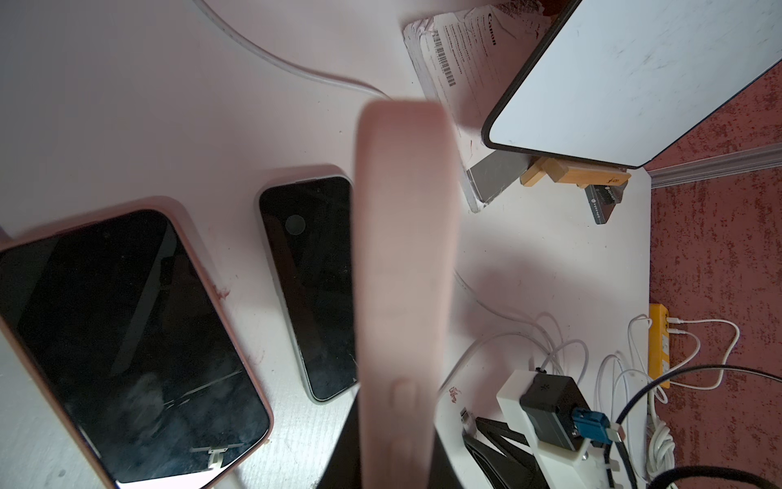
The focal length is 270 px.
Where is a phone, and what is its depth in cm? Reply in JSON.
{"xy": [305, 209], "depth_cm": 19.5}
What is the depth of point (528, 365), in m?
0.344
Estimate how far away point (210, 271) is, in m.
0.171
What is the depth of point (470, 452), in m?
0.269
